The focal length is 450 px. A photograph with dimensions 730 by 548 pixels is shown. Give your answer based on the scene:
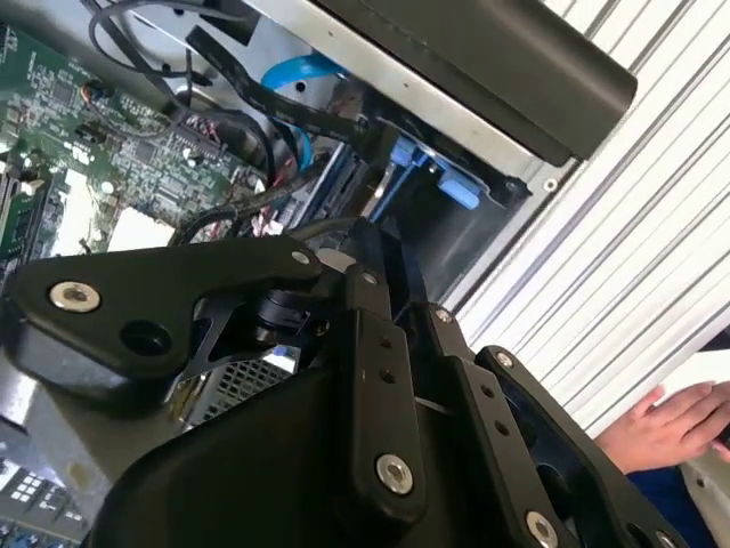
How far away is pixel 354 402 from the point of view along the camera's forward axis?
0.075m

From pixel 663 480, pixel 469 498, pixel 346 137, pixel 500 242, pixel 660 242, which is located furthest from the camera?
pixel 663 480

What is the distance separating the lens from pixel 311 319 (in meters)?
0.112

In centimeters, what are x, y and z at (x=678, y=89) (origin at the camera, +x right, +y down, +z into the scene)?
(21.0, -12.2, 29.7)

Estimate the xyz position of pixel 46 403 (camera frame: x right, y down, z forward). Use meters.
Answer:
(-0.046, 0.019, 0.064)

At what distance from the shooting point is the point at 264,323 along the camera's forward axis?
4.25 inches

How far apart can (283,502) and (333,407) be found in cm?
2.2

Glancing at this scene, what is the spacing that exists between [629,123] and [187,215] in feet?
1.038

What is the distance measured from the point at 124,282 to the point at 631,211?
0.359 metres

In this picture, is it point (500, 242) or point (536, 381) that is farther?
point (500, 242)

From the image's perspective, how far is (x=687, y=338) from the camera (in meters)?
0.388

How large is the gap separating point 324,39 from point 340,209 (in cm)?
6.5

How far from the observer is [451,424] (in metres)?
0.091

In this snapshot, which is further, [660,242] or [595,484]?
[660,242]

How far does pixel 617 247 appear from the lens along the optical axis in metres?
0.351

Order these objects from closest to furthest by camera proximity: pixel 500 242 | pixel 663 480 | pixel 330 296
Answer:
pixel 330 296, pixel 500 242, pixel 663 480

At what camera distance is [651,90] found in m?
0.299

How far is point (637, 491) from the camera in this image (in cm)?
9.1

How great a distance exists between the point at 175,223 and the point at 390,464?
0.997 ft

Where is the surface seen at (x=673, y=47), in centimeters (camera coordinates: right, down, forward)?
(19.9, -14.4, 28.7)

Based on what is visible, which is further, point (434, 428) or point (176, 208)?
point (176, 208)

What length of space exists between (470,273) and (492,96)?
0.217ft

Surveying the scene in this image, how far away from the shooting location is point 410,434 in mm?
75
